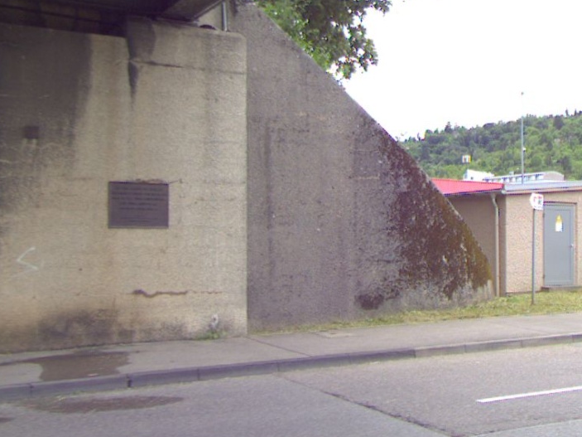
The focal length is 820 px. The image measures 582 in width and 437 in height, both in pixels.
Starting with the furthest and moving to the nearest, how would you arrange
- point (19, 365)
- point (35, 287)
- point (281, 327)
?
point (281, 327) → point (35, 287) → point (19, 365)

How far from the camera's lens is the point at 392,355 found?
9996 millimetres

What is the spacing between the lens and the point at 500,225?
69.8ft

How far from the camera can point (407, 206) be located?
14904mm

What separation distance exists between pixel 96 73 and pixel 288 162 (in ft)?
11.6

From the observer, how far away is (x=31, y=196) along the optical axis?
11.0 m

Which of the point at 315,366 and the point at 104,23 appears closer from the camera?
the point at 315,366

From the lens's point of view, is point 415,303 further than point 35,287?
Yes

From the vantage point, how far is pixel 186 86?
1195 centimetres

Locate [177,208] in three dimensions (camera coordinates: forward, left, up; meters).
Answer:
(11.82, 1.59, 0.13)

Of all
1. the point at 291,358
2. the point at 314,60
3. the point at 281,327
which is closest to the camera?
the point at 291,358

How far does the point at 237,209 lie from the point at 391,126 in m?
4.57

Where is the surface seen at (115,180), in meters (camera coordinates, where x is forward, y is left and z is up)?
(11.47, 2.37, 0.49)

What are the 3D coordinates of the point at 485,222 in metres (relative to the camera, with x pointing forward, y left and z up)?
(21.80, -5.32, -0.11)

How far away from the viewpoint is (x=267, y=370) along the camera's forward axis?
926 centimetres

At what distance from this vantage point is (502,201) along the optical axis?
2128 centimetres

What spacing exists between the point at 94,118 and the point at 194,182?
5.26ft

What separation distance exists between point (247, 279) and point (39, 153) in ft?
12.1

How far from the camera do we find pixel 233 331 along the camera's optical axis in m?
11.5

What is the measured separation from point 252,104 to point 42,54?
351 cm

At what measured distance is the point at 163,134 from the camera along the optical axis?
11.8m

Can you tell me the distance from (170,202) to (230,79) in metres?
1.98

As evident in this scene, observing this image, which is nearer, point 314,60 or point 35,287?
point 35,287
